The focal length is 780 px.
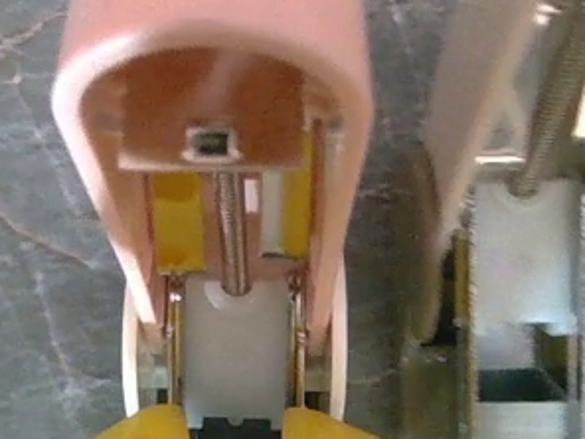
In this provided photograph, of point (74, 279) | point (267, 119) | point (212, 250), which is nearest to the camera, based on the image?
point (267, 119)

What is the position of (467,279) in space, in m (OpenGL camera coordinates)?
(0.021, -0.007, -0.097)

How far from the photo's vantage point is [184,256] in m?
0.095

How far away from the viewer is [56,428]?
0.119 meters

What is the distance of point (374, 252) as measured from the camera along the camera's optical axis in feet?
0.388

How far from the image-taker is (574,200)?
97mm

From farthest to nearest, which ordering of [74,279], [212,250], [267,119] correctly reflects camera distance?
[74,279] > [212,250] > [267,119]

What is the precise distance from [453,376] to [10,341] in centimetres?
6.6

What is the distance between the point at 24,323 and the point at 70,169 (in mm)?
25

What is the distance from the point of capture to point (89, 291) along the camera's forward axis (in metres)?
0.118

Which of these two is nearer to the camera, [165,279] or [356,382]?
[165,279]

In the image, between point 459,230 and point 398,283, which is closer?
point 459,230

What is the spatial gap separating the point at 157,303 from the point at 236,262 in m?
0.012

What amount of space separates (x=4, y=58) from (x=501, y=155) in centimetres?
7.4

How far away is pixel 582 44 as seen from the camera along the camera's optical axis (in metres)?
0.077

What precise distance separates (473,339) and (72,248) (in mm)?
60

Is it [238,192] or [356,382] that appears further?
[356,382]

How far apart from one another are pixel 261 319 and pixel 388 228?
0.027m

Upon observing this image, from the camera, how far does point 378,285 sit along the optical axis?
119 millimetres

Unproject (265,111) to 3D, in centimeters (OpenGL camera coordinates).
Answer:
(-0.2, 0.9, -6.6)

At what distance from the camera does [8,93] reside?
4.50 inches

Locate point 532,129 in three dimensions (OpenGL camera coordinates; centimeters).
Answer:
(2.7, 1.0, -8.7)

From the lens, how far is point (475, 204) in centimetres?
9.5
